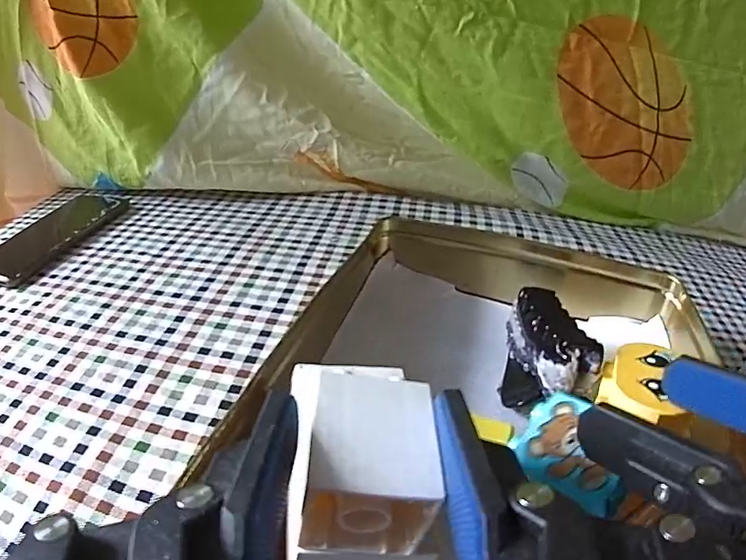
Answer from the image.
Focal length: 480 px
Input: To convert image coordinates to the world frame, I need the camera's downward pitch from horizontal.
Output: Approximately 30°
